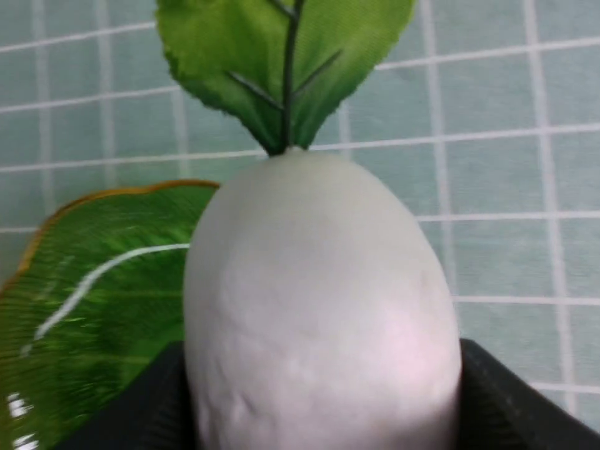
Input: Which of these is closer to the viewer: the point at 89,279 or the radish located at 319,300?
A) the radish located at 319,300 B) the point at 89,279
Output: A) the radish located at 319,300
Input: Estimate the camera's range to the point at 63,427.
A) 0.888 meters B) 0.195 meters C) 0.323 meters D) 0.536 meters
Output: C) 0.323 meters
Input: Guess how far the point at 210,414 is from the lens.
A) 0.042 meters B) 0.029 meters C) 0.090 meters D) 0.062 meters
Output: C) 0.090 meters
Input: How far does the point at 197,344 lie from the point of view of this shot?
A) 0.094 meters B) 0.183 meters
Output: A) 0.094 meters
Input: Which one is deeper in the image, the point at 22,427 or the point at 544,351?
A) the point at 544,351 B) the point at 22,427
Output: B) the point at 22,427
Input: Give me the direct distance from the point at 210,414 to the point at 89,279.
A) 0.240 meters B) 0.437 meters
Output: A) 0.240 meters
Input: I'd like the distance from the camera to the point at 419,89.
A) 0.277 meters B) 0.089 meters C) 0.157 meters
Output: A) 0.277 meters
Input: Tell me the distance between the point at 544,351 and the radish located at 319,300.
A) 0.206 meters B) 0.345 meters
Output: A) 0.206 meters
